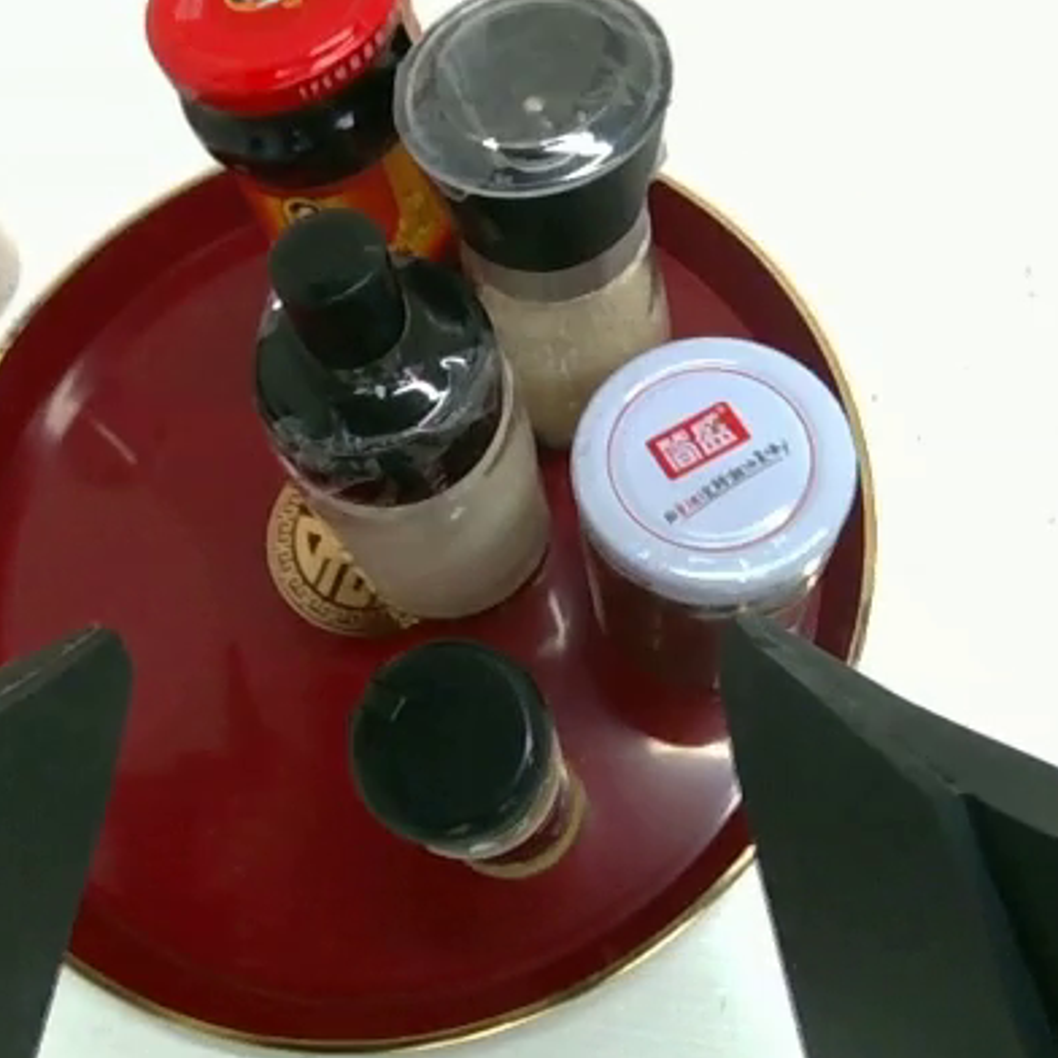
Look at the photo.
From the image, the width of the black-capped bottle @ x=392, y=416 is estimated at 5.6 centimeters.
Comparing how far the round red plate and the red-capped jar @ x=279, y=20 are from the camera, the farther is the round red plate.
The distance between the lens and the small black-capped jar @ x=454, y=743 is 20.8 centimeters.
